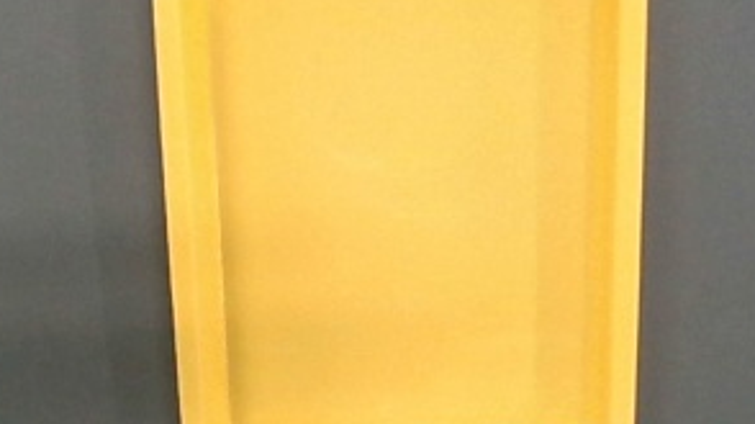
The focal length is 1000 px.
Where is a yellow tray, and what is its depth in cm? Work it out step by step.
Location: (399, 206)
Endpoints: (164, 214), (639, 209)
Apparent size = √((639 − 164)² + (214 − 209)²) = 475 px
Real size ≈ 26.4 cm
Distance = focal length × real size / apparent size = 1000 × 26.4 / 475 = 55.6 cm
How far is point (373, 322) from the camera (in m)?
0.595
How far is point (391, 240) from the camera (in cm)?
58.5
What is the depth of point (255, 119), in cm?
57.2
